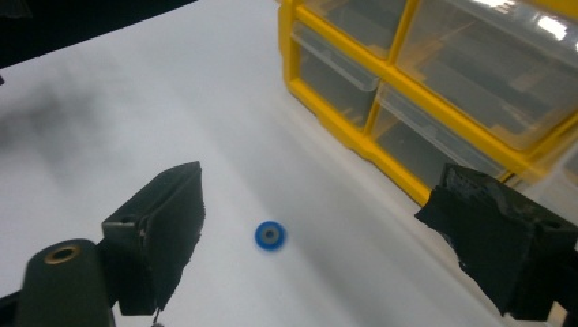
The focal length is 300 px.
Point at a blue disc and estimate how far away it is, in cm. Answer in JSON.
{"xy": [270, 233], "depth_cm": 28.9}
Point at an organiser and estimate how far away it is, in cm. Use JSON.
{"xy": [488, 52], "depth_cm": 18.3}
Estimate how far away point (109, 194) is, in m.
0.316
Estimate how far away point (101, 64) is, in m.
0.434
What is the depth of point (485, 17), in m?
0.162
